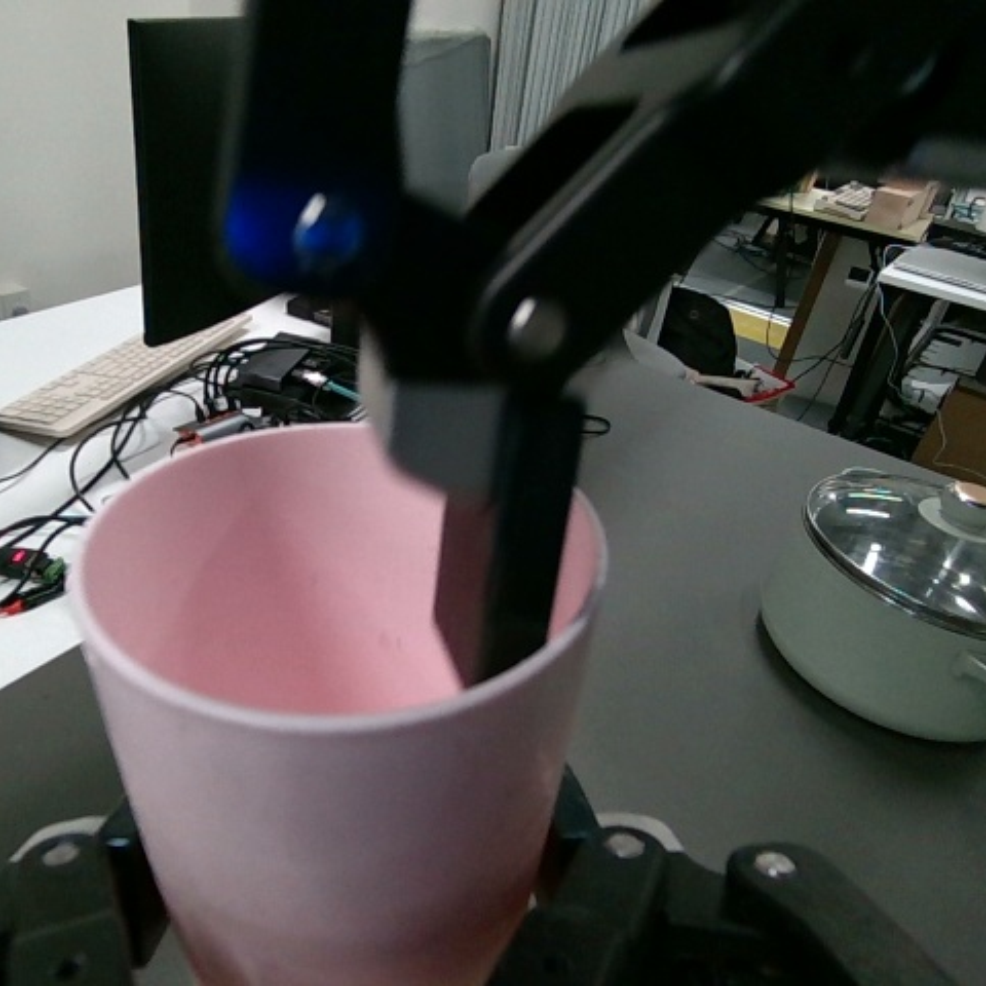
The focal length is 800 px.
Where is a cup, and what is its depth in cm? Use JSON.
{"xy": [342, 806], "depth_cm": 8.5}
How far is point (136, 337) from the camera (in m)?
1.188
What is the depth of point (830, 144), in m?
0.082
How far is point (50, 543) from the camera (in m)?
0.807
